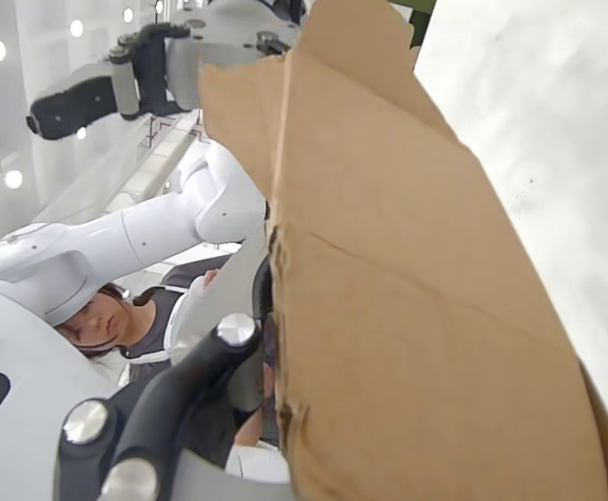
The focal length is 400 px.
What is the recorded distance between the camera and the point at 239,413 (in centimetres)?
8.1

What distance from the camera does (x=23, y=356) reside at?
0.364 metres

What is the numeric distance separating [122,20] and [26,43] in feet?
6.548

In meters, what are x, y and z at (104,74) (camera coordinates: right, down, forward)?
(-0.092, -0.080, 0.168)

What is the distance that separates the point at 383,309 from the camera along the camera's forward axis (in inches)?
2.70

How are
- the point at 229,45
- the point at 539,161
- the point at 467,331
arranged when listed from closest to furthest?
the point at 467,331, the point at 229,45, the point at 539,161

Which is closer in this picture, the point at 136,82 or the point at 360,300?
the point at 360,300

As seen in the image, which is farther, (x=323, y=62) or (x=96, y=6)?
(x=96, y=6)

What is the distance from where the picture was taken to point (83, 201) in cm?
581.8

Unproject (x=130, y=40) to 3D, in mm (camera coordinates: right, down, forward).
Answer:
(-83, -100, 175)

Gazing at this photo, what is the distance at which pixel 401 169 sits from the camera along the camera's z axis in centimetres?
9.0

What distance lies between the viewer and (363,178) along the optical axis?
83 millimetres

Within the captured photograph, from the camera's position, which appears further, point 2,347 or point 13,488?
point 2,347

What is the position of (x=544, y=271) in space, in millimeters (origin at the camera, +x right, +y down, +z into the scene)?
(165, 15, 269)

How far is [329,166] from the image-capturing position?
0.267 ft

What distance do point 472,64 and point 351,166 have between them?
15.92 inches

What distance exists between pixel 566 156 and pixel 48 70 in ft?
20.284

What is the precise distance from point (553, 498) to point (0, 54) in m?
5.989

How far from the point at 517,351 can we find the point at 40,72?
6170 mm

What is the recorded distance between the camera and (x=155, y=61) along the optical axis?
0.597 ft

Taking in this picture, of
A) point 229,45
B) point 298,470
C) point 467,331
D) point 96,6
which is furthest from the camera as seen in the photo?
point 96,6

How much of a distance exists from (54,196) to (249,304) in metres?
6.575

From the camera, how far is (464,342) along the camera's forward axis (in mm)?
74
